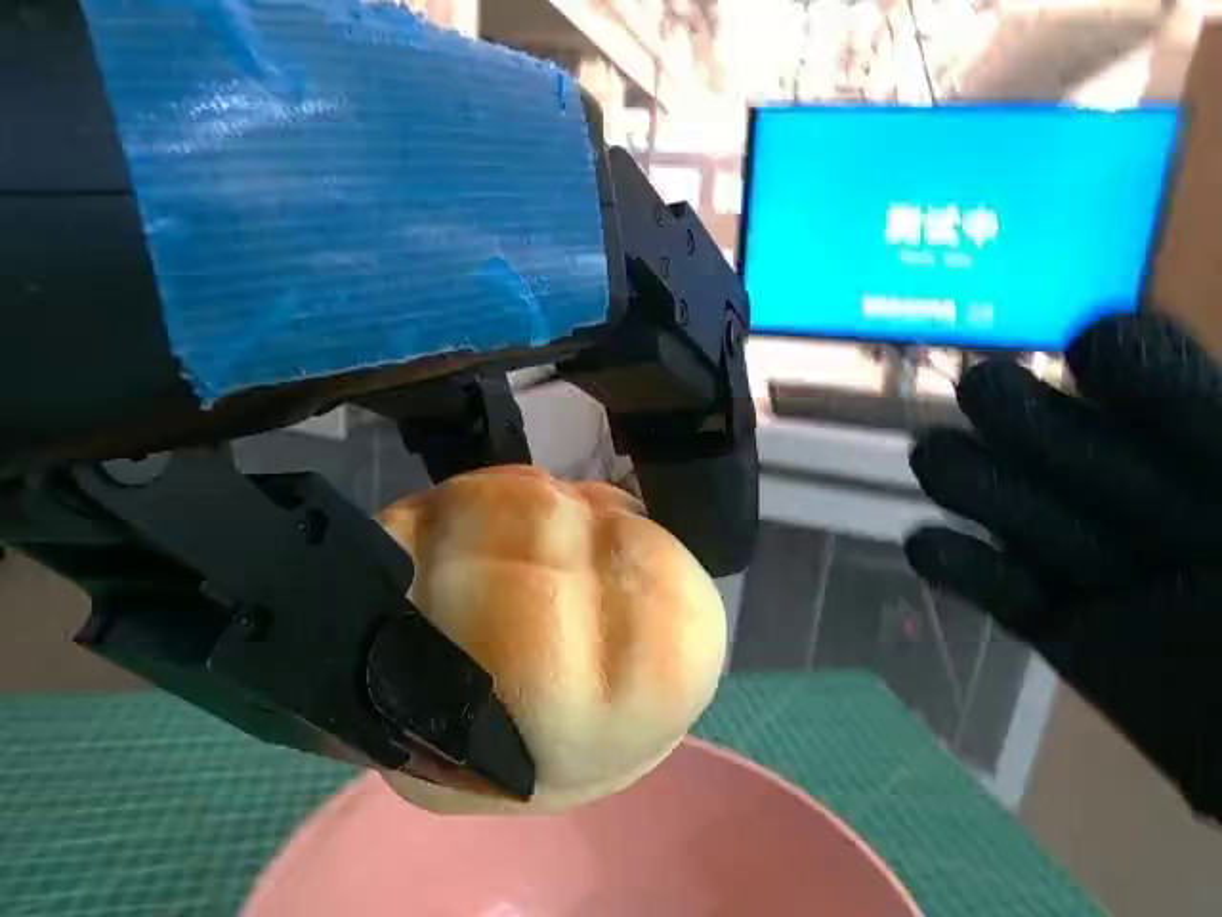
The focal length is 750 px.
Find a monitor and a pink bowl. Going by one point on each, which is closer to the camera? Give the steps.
Monitor: at (978, 228), depth ≈ 116.7 cm
Pink bowl: at (711, 839), depth ≈ 29.4 cm
Comparison: 29.4 < 116.7
Closer to the camera: pink bowl
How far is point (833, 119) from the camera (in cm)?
118.3
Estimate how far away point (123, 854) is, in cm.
32.5
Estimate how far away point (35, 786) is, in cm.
35.7
